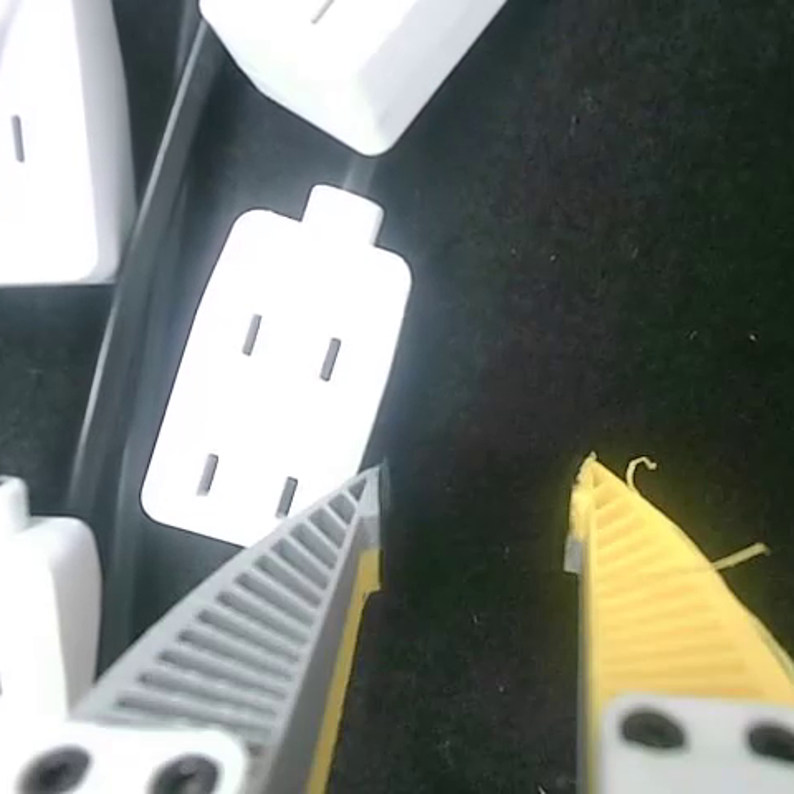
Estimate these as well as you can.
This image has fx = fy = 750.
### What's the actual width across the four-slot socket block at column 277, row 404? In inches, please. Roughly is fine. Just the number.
1

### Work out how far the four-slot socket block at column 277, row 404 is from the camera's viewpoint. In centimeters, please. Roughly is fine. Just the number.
11

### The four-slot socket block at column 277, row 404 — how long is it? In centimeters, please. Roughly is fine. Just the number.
5

